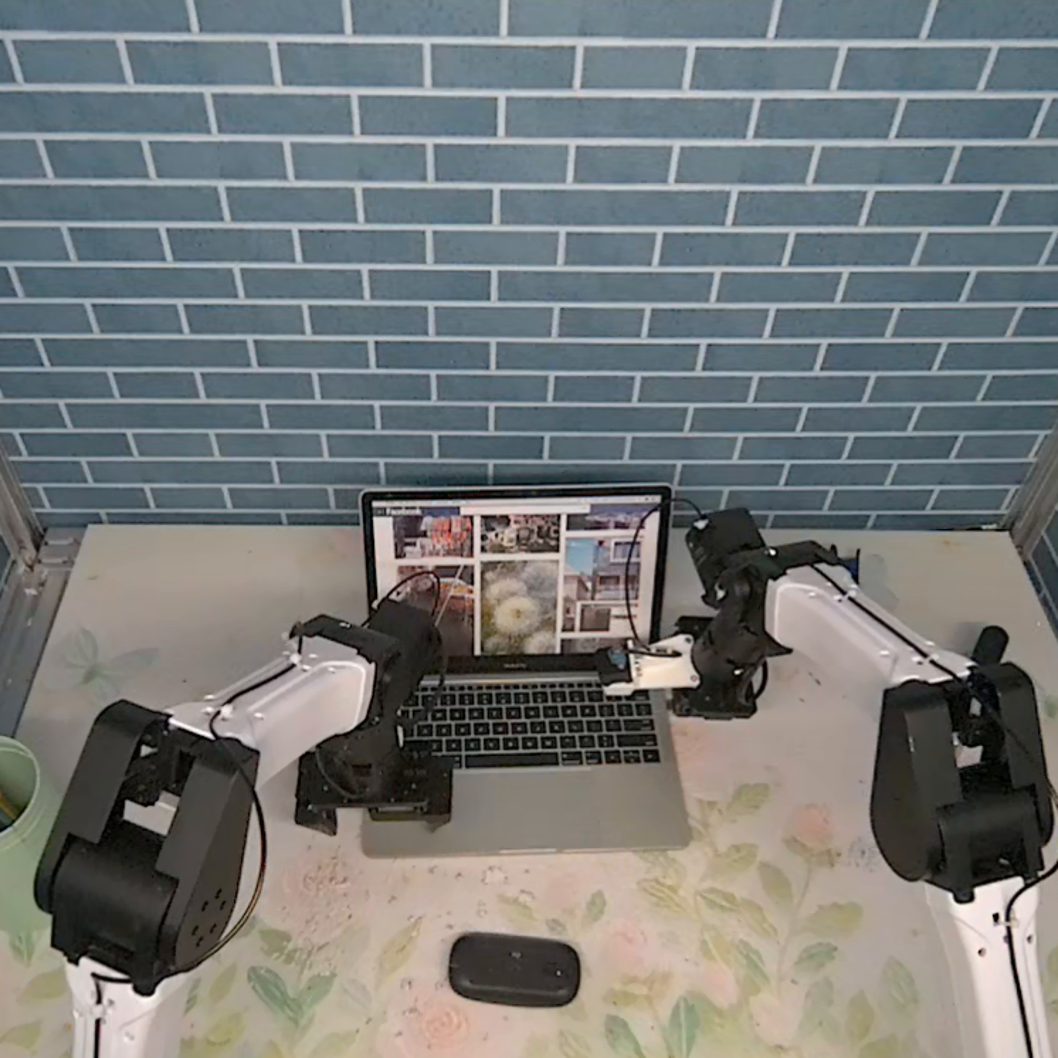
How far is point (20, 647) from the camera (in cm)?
115.9
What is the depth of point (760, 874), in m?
0.961
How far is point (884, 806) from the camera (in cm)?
66.4
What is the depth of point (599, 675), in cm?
97.8
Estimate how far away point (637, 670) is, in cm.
97.3
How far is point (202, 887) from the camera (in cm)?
54.2
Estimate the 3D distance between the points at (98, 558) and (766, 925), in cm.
84.4
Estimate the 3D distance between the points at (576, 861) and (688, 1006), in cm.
15.9
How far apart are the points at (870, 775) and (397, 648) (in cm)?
33.8
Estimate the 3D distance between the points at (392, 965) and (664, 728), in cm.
35.8
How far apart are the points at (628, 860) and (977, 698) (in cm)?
38.8
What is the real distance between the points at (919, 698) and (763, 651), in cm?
27.0
